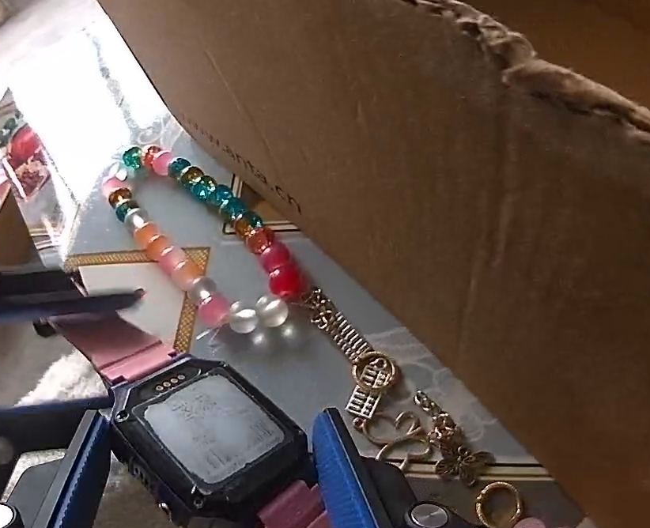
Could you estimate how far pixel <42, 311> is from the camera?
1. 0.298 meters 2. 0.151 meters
2
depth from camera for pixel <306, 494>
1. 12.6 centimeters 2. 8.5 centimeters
1
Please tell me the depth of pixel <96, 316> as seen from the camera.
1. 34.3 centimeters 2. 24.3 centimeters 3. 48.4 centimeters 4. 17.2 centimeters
4
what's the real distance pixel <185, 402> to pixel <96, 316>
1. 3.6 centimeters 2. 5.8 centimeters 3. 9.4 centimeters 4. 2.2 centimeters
2
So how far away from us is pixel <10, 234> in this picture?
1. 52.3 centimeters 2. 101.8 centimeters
2
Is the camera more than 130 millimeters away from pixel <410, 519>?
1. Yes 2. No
2
